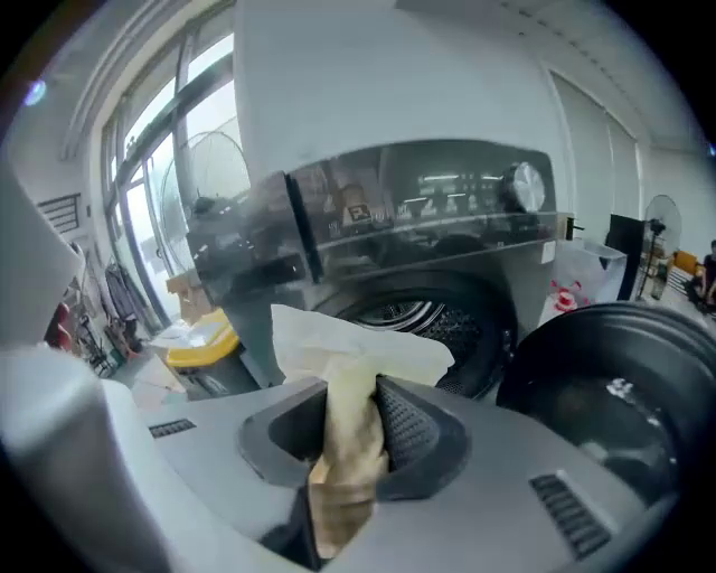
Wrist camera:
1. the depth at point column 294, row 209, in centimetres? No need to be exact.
Approx. 17 centimetres
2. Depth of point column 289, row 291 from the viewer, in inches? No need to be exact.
Approx. 8 inches
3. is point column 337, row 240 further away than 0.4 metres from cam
No
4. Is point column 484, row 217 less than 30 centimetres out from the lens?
Yes
